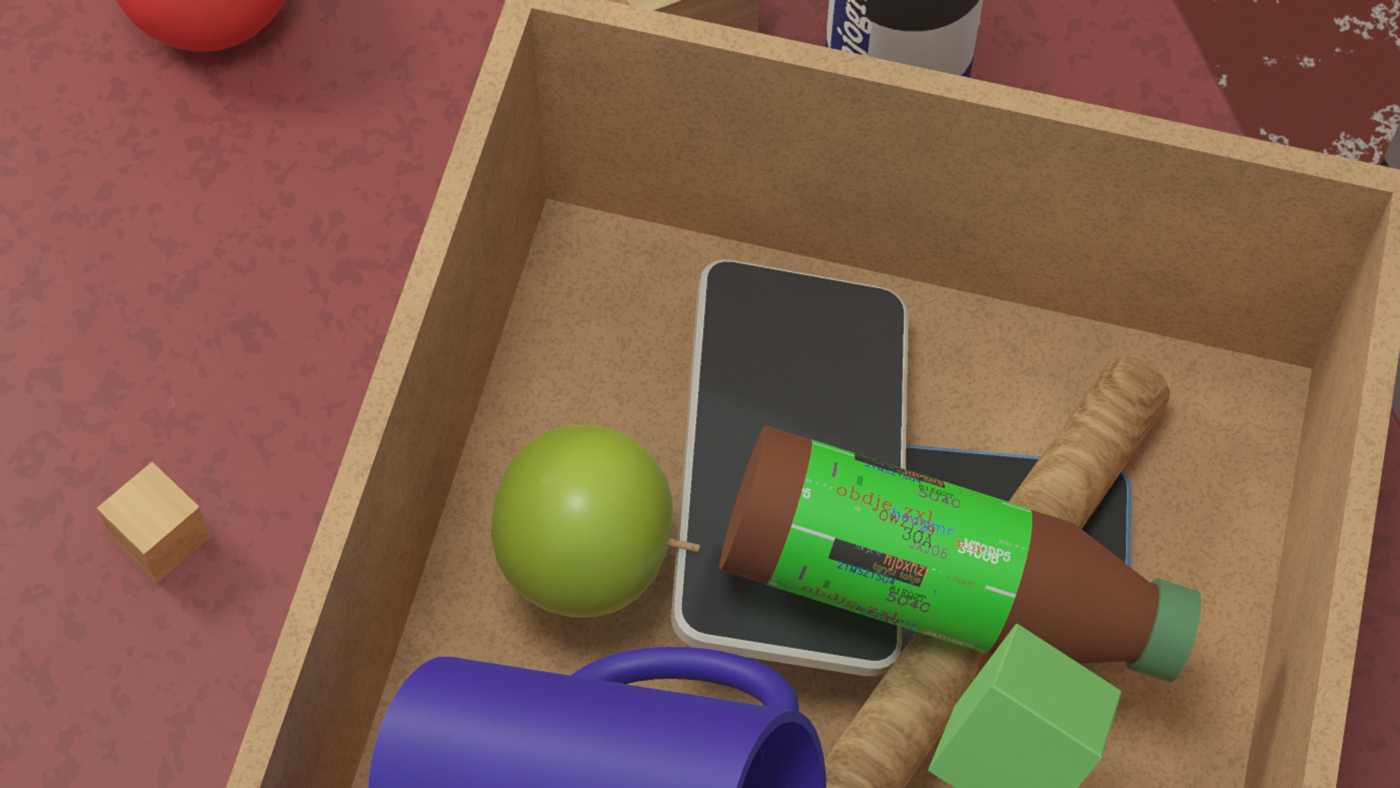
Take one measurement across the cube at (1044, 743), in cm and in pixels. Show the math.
True span ~ 4.3 cm
Endpoints: (965, 692), (1089, 772)
Apparent span = sqrt((1089 - 965)**2 + (772 - 692)**2) = 148 px
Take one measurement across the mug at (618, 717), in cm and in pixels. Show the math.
True span ~ 11.9 cm
Endpoints: (384, 717), (806, 717)
Apparent span = 806 - 384 = 422 px
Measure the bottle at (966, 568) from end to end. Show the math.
True span ~ 14.7 cm
Endpoints: (738, 496), (1194, 640)
Apparent span = sqrt((1194 - 738)**2 + (640 - 496)**2) = 478 px
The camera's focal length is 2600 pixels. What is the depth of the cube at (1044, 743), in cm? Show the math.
Distance from the camera = focal length * true span / apparent span = 2600 * 4.3 / 148 = 75.5 cm
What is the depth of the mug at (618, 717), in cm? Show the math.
Distance from the camera = focal length * true span / apparent span = 2600 * 11.9 / 422 = 73.3 cm
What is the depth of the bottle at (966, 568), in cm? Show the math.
Distance from the camera = focal length * true span / apparent span = 2600 * 14.7 / 478 = 80.0 cm
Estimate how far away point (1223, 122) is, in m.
0.975
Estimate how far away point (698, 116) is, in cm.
88.0
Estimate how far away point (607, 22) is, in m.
0.847
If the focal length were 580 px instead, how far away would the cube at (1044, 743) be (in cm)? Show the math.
Distance from the camera = focal length * true span / apparent span = 580 * 4.3 / 148 = 16.9 cm
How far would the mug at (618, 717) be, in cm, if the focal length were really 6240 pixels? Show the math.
Distance from the camera = focal length * true span / apparent span = 6240 * 11.9 / 422 = 176.0 cm
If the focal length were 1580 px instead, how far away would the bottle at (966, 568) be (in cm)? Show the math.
Distance from the camera = focal length * true span / apparent span = 1580 * 14.7 / 478 = 48.6 cm
